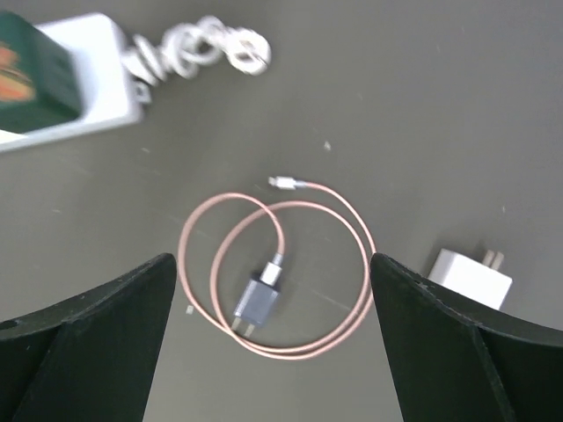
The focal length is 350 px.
Input: Does the dark green cube adapter appear on the left or right relative to the tool tip?
Output: left
Input: which way to nudge the arm for the white power strip at pixel x=92, y=39, left or right
Output: left
Input: How much approach distance remains between the fingertips and the white power strip at pixel x=92, y=39? Answer in inches. Round it. Leave out the unit.
Output: 7
Input: What's the remaining forward stroke to the dark green cube adapter? Answer in inches. Round it. Leave out the unit.
Output: 4
